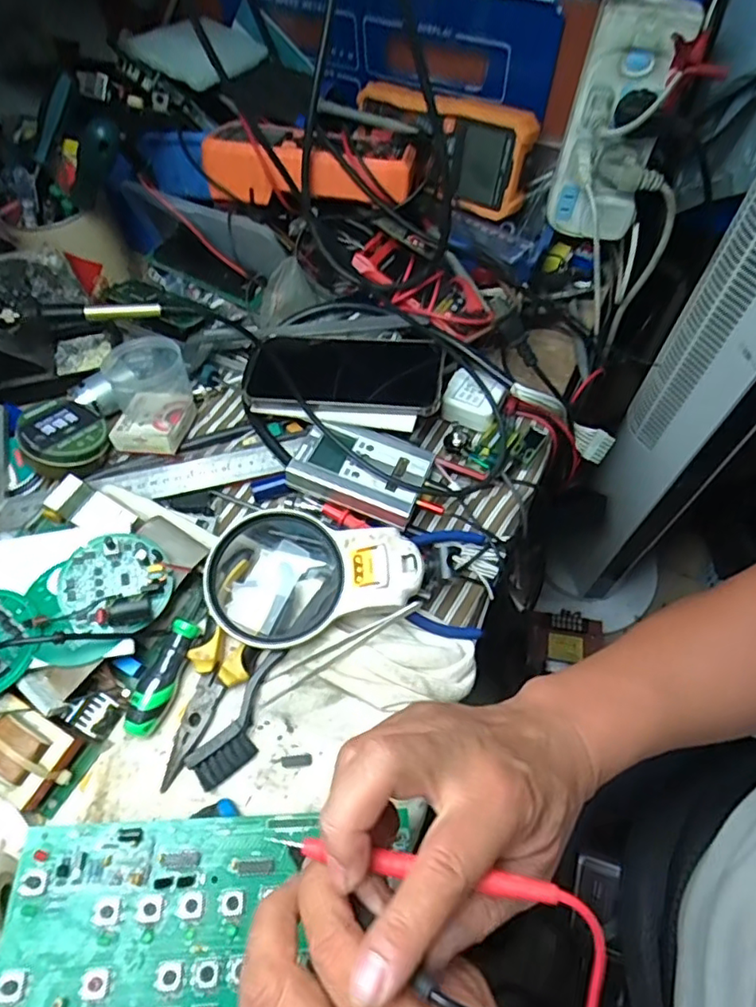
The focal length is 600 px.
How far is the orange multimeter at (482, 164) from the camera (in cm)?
56.5
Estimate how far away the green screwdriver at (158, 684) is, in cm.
40.7
